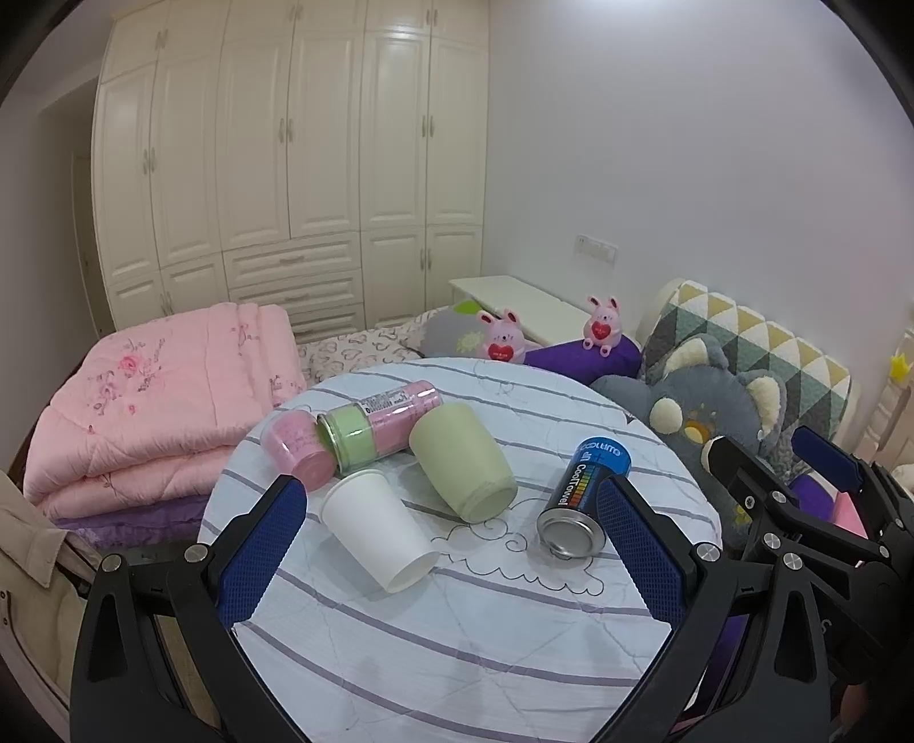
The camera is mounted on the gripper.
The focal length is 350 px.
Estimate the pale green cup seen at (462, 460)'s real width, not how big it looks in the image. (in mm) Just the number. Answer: 72
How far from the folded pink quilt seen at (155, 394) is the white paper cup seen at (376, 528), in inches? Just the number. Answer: 34.2
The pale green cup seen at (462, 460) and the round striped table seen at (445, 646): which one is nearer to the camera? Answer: round striped table
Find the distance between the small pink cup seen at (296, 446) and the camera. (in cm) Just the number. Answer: 31.7
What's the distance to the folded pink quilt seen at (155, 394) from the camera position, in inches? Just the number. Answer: 27.6
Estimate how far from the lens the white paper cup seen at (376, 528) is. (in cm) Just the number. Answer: 24.2
